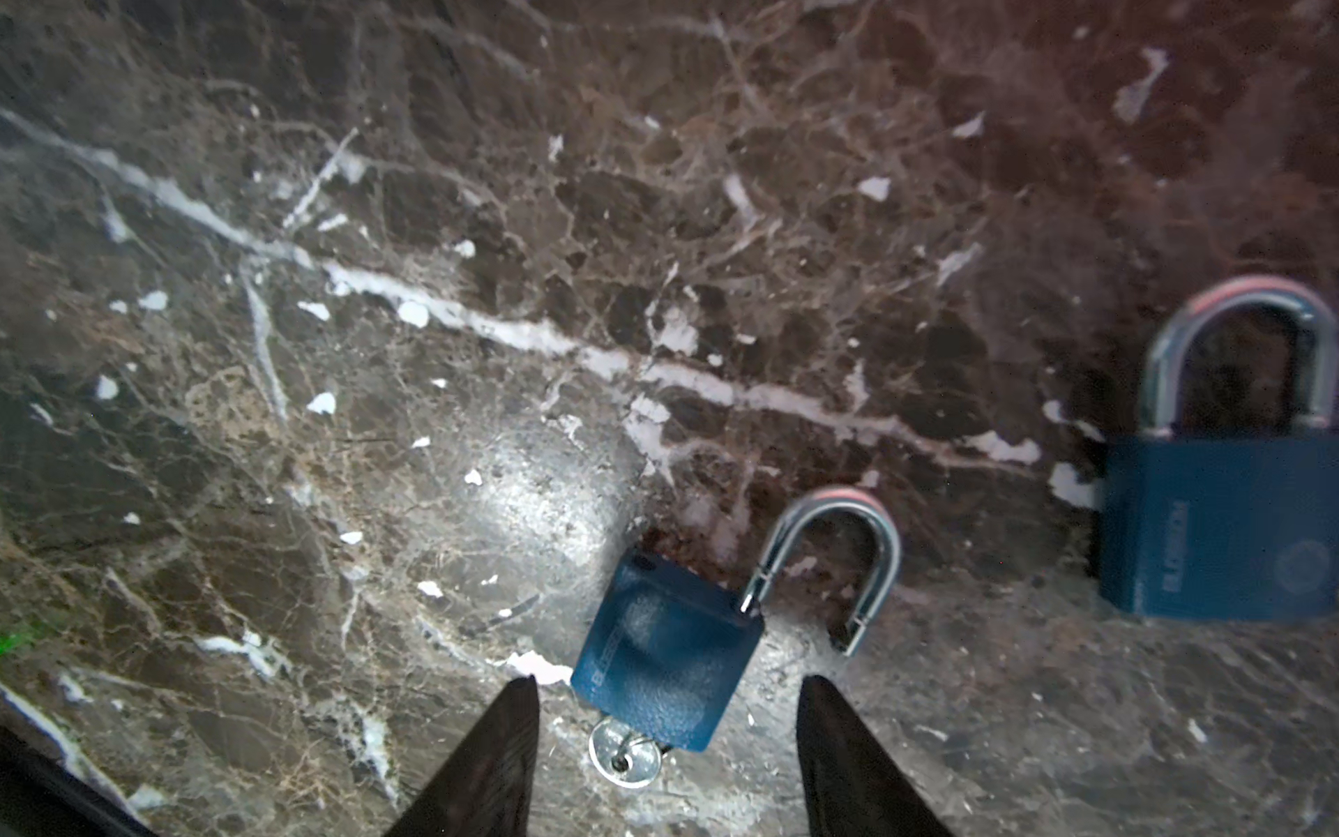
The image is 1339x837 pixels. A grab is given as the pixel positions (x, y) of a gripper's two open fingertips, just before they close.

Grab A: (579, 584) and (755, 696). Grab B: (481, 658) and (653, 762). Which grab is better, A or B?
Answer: A

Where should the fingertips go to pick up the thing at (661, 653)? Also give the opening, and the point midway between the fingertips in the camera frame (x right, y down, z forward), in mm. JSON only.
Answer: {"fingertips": [[564, 576], [778, 684]], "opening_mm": 60, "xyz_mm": [1, 46, 119]}

